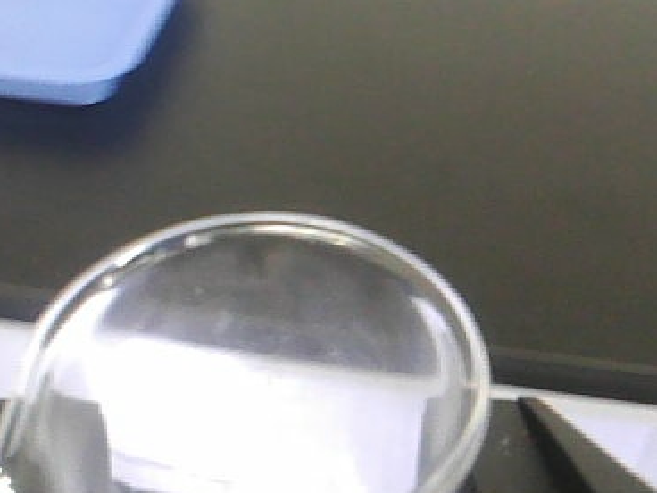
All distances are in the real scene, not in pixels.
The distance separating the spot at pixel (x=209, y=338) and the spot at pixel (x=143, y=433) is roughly 0.015 metres.
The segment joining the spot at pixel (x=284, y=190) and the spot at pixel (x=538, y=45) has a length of 0.261 metres.
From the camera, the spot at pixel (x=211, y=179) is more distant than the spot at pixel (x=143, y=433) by 0.381 metres.
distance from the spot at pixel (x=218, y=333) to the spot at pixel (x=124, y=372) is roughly 0.014 metres
